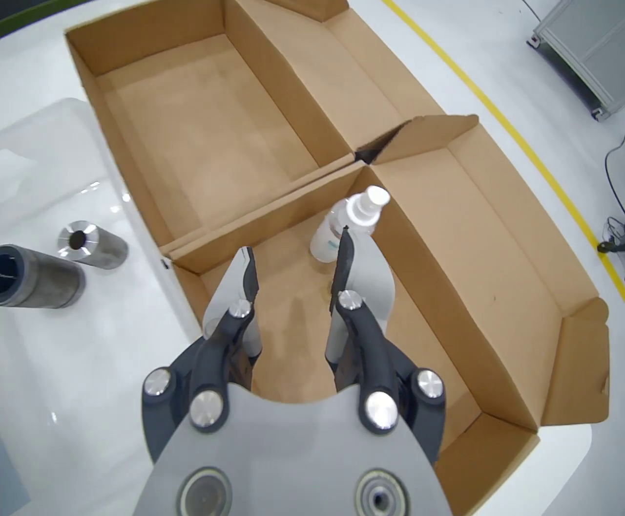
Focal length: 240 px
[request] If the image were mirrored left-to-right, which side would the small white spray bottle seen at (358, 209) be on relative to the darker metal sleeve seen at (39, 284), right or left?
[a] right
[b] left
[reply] b
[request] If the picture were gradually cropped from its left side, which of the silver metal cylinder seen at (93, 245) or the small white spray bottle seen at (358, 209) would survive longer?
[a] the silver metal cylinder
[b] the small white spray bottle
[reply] b
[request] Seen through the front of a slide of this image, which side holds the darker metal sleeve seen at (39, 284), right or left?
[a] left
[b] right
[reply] a
